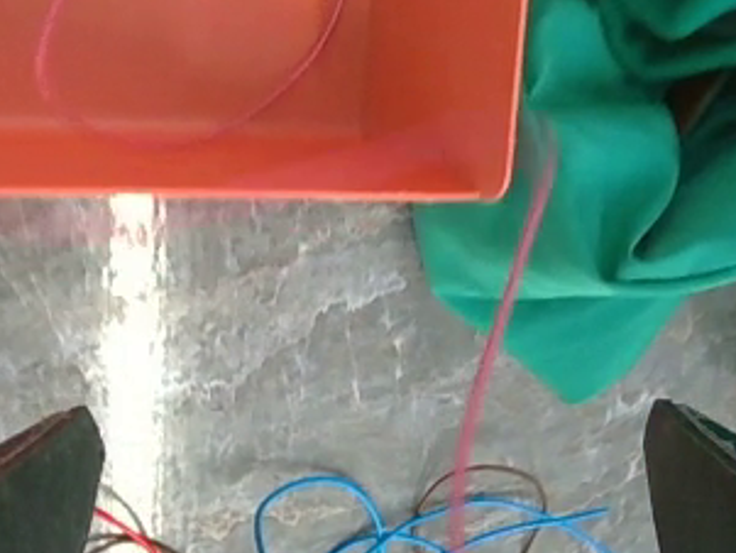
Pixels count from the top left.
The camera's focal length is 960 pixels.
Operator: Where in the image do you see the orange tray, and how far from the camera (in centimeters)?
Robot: 502,13, 20 centimetres
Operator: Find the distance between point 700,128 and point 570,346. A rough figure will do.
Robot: 7 centimetres.
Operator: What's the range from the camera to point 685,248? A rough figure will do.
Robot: 21 centimetres.
